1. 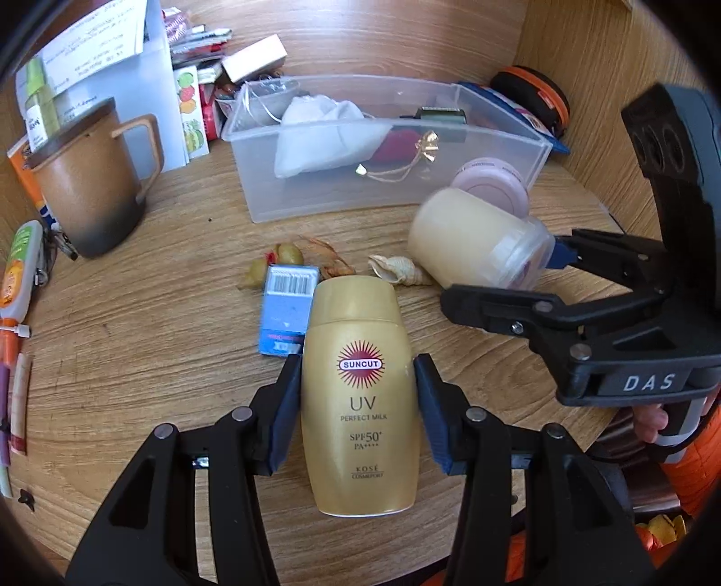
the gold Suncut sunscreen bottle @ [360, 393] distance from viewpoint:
97 mm.
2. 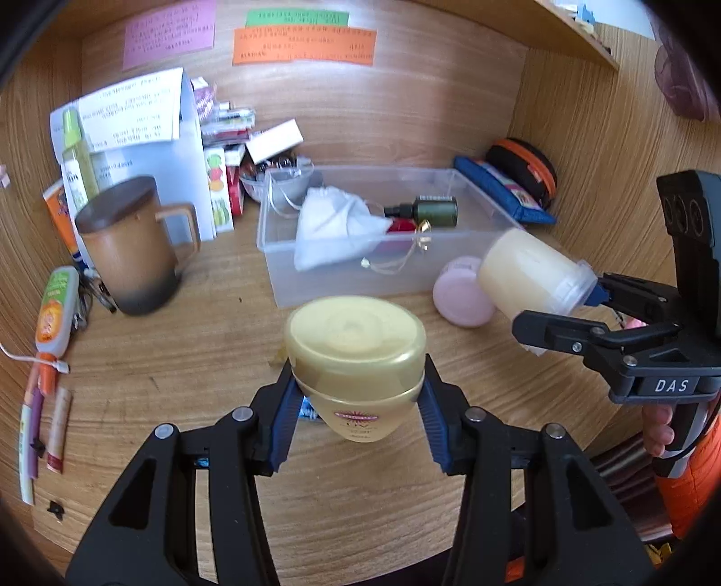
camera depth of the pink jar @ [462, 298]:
225 mm.
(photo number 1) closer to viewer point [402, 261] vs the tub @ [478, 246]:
The tub @ [478, 246].
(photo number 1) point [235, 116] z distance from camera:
142 mm.
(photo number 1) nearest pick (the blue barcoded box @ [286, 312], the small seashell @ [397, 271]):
The blue barcoded box.
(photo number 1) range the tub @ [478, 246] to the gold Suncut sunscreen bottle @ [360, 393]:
87 mm.
